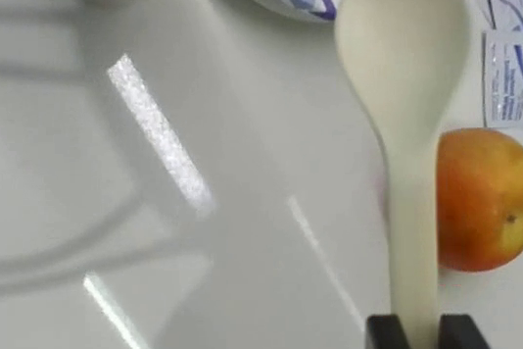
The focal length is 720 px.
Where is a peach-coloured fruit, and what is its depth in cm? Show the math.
Position in the image: (491, 191)
Endpoints: (490, 129), (490, 269)
Size in pixels = 269 − 129 = 140 px
Actual size ≈ 7.2 cm
Distance from the camera = focal length × actual size ÷ size in pixels = 720 × 7.2 ÷ 140 = 37.0 cm
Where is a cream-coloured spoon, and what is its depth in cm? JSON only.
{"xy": [391, 72], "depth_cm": 18.7}
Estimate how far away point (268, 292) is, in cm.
37.4
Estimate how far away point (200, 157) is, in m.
0.35
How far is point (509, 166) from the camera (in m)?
0.36
